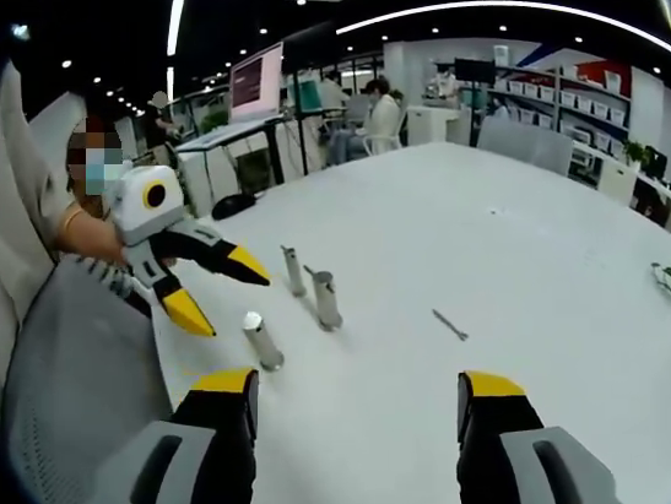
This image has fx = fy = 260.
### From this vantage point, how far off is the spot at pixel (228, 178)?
199.5 cm.

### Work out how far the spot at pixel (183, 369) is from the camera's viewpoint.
22.9 cm.

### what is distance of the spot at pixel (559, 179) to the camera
63.4 cm.

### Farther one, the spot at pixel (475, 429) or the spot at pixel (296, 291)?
The spot at pixel (296, 291).

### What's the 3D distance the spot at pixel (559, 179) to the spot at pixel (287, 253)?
94.5 cm.

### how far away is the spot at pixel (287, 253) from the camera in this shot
27.9 cm.

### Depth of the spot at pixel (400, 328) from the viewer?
25.6 cm.

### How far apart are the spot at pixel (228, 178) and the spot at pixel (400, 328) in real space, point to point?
210.8 cm.

